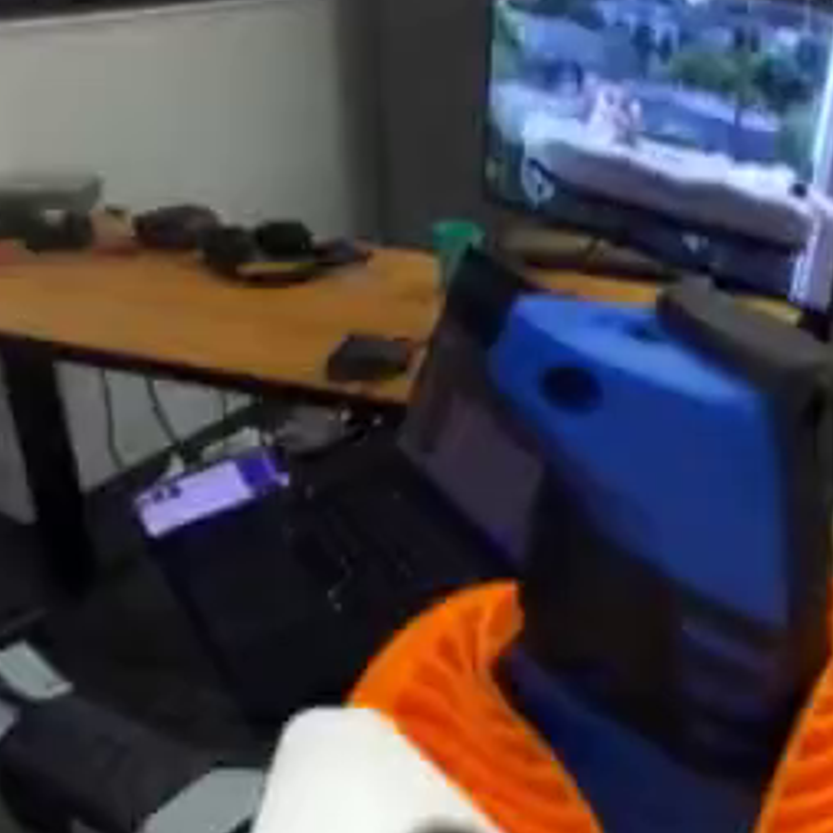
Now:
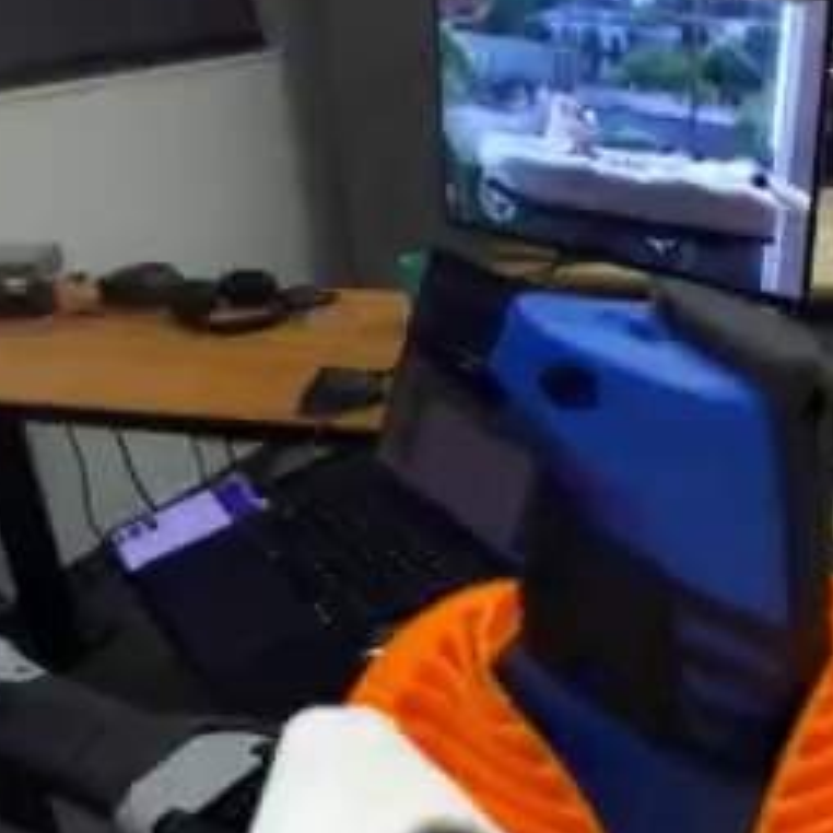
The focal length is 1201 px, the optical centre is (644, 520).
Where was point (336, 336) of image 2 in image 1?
[368, 297]
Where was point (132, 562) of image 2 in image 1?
[152, 528]
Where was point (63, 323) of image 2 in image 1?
[99, 259]
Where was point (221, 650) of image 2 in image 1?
[235, 627]
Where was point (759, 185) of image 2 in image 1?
[797, 194]
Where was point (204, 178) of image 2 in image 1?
[248, 118]
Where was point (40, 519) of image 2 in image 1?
[65, 448]
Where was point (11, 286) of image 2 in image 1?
[49, 217]
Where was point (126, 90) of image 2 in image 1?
[176, 24]
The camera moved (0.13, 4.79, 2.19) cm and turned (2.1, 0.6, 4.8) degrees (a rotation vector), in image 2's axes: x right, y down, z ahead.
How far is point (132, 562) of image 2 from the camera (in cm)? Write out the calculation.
In image 1: (152, 528)
Lens distortion: small
Corrected for the turn = (152, 528) rotated by (-2.1, -0.6, -4.8) degrees = (141, 614)
Disparity in y = 614 - 562 = 52 px
Pixels from centre = 614 - 520 = 94 px
Depth = (focal length · move down - pixels from centre · move ahead) / disparity = (1201 · 4.79 - 94 · 2.19) / 52 = (5752.79 - 205.86) / 52 = 5546.93 / 52 = 106.7 cm
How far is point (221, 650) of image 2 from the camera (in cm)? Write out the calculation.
In image 1: (235, 627)
Lens distortion: small
Corrected for the turn = (235, 627) rotated by (-2.1, -0.6, -4.8) degrees = (231, 707)
Disparity in y = 707 - 650 = 57 px
Pixels from centre = 707 - 520 = 187 px
Depth = (focal length · move down - pixels from centre · move ahead) / disparity = (1201 · 4.79 - 187 · 2.19) / 57 = (5752.79 - 409.53) / 57 = 5343.26 / 57 = 93.7 cm
